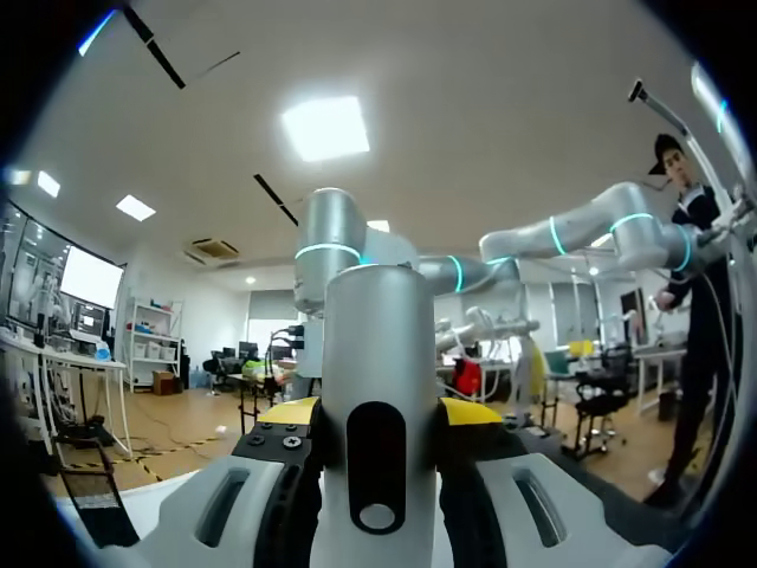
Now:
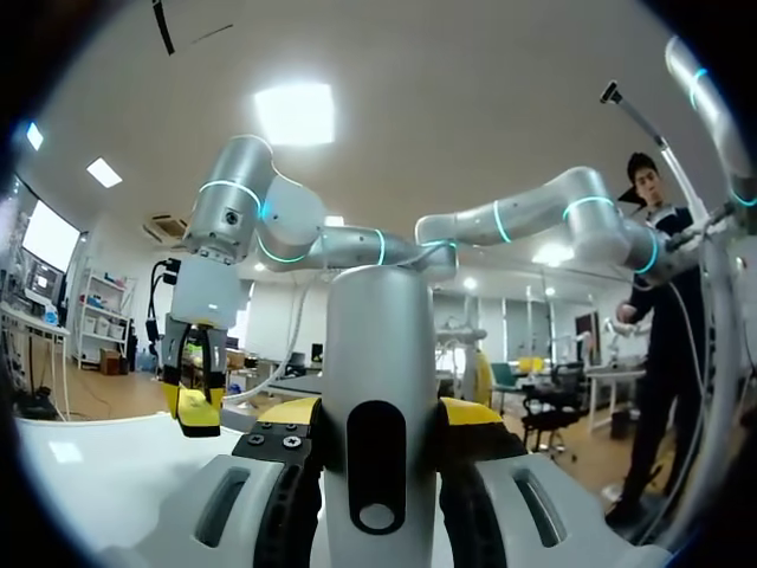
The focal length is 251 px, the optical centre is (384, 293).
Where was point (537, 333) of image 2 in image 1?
[585, 315]
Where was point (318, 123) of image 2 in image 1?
[350, 134]
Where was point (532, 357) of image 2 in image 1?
[582, 341]
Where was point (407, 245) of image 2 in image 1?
[478, 265]
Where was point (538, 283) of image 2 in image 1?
[582, 264]
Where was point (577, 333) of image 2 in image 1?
[623, 312]
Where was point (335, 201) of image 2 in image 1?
[377, 207]
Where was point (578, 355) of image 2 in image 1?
[626, 335]
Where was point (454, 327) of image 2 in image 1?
[509, 320]
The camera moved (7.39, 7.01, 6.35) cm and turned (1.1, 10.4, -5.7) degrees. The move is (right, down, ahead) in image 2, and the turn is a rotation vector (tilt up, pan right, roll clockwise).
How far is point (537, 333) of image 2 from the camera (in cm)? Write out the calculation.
Match in image 1: (585, 315)
Lens distortion: too large to triangulate
Depth by eye ≈ 433.1 cm
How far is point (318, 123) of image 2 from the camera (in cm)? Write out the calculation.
Match in image 1: (350, 134)
Lens distortion: too large to triangulate
Depth by eye ≈ 158.0 cm
